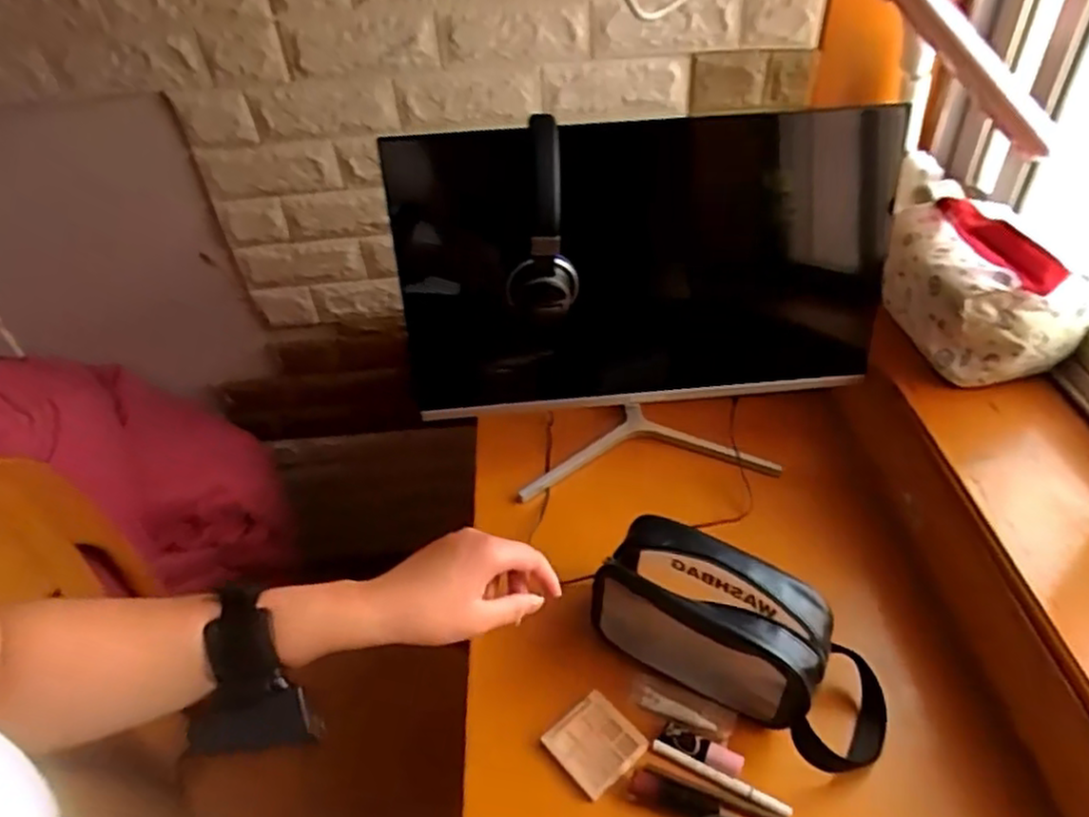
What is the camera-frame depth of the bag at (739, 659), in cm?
64.9
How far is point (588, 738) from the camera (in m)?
0.642
